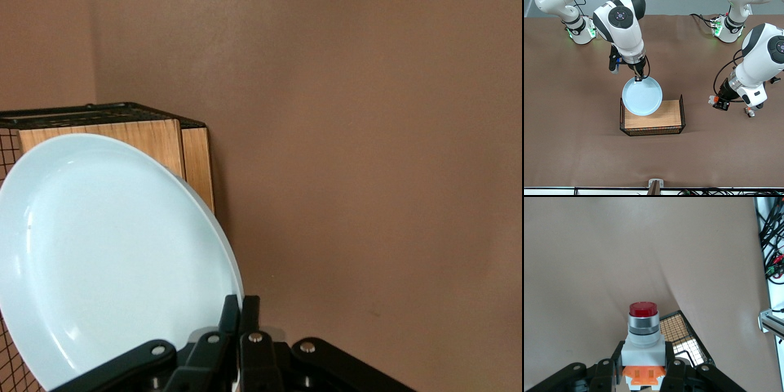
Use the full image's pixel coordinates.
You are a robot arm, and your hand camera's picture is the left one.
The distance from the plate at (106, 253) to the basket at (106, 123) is 15.7 centimeters.
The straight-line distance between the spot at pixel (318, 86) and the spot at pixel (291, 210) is 18.0 centimeters.
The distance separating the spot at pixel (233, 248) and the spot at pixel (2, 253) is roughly 31.6 centimeters.
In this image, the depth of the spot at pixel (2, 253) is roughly 18.8 centimeters.
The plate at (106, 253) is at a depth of 18.6 centimeters.
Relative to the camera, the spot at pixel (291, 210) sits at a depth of 47.0 centimeters.
